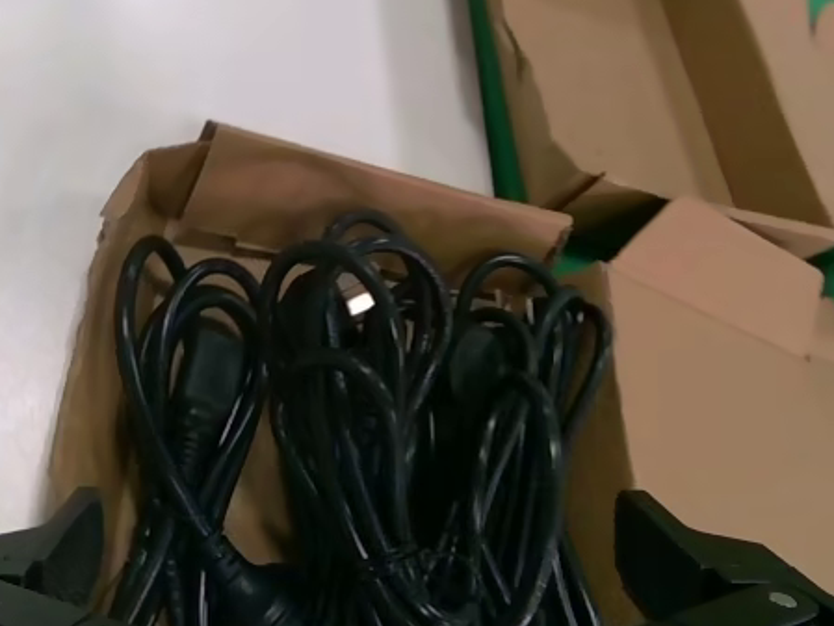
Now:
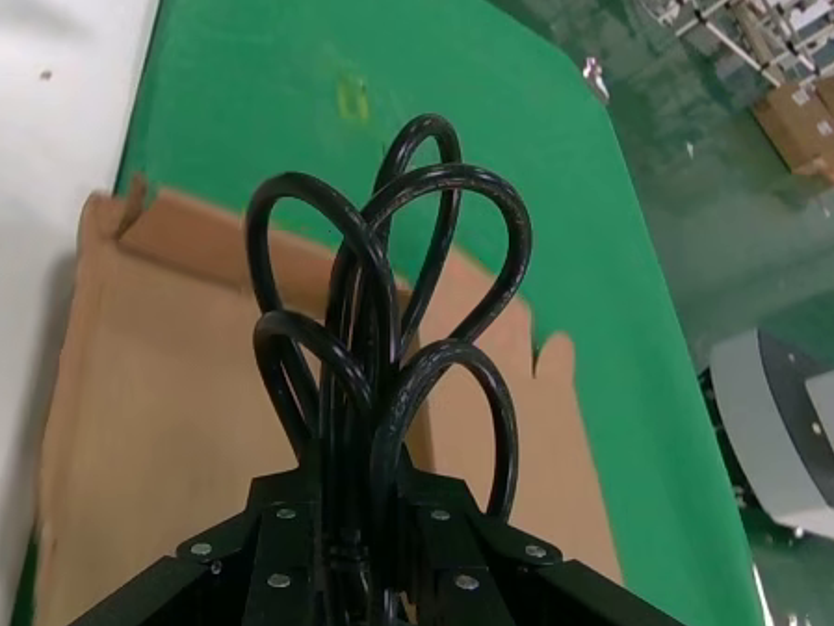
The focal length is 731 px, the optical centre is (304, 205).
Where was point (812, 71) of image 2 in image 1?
out of view
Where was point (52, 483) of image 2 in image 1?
[514, 37]
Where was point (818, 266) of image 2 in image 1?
out of view
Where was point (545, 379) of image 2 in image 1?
[823, 43]
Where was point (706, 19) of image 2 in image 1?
out of view
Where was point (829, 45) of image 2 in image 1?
out of view
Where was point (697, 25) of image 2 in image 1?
out of view
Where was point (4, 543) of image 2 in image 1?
[468, 104]
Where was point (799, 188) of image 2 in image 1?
out of view
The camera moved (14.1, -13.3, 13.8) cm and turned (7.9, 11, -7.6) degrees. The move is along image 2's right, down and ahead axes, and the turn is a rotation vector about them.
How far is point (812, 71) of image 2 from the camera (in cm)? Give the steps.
Same point in image 1: out of view, so can't triangulate
Depth ≈ 484.7 cm
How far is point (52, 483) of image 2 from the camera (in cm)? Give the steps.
Same point in image 1: (514, 37)
Lens distortion: small
With the camera's turn undone = (514, 37) rotated by (-7.9, -11, 7.6) degrees = (379, 163)
Parallax in x = 379 − 52 = 327 px
Pixels from centre = 379 − 304 = 75 px
Depth = (focal length × move right − pixels from centre × move ahead) / parallax = (731 × 14.1 − 75 × 13.8) / 327 = (10307.1 − 1035) / 327 = 9272.1 / 327 = 28.4 cm
